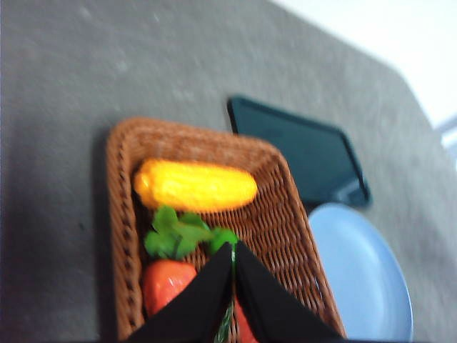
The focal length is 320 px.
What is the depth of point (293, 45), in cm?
69.7
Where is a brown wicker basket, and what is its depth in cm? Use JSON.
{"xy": [272, 224], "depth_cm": 35.1}
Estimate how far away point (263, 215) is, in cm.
35.9
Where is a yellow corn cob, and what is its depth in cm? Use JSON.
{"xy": [186, 186], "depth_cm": 27.6}
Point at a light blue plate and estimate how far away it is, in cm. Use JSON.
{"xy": [365, 278], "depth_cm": 45.3}
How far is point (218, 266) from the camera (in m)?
0.103
